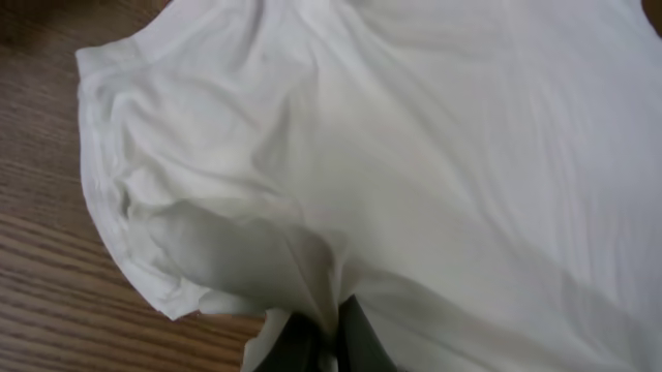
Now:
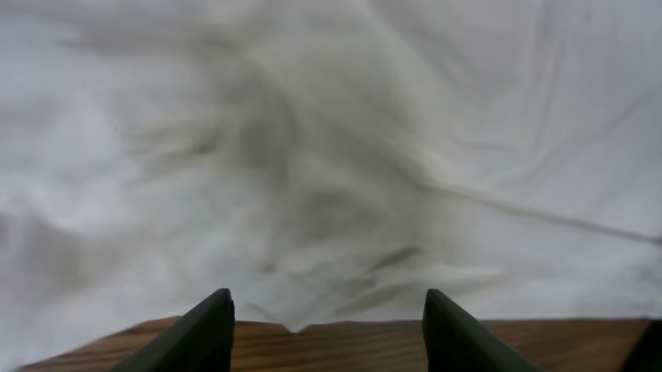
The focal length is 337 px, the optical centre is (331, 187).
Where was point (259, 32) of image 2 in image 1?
[298, 110]
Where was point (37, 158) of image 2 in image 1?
[154, 153]
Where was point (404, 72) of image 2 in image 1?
[386, 151]
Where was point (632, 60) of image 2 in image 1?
[559, 178]
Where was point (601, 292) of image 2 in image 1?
out of view
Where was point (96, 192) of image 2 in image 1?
[177, 182]
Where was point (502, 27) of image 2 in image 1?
[455, 136]
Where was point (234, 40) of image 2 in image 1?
[283, 111]
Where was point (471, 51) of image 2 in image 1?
[433, 147]
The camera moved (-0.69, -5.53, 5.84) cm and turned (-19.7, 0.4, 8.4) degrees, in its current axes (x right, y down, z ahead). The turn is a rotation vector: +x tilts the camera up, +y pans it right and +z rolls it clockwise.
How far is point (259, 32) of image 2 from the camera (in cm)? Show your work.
In image 1: (298, 110)
Lens distortion: small
With the camera's turn undone = (298, 110) rotated by (19.7, -0.4, -8.4) degrees = (268, -21)
Parallax in y = -21 - 32 = -53 px
Pixels from centre = -21 - 187 = -208 px
Depth = (focal length · move down - pixels from centre · move ahead) / parallax = (337 · (-5.53) - (-208) · 5.84) / (-53) = (-1863.61 - (-1214.72)) / (-53) = -648.89 / (-53) = 12.2 cm
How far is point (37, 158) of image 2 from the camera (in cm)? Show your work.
In image 1: (154, 153)
Lens distortion: small
With the camera's turn undone = (154, 153) rotated by (19.7, -0.4, -8.4) degrees = (123, 57)
Parallax in y = 57 - 158 = -101 px
Pixels from centre = 57 - 187 = -130 px
Depth = (focal length · move down - pixels from centre · move ahead) / parallax = (337 · (-5.53) - (-130) · 5.84) / (-101) = (-1863.61 - (-759.2)) / (-101) = -1104.41 / (-101) = 10.9 cm
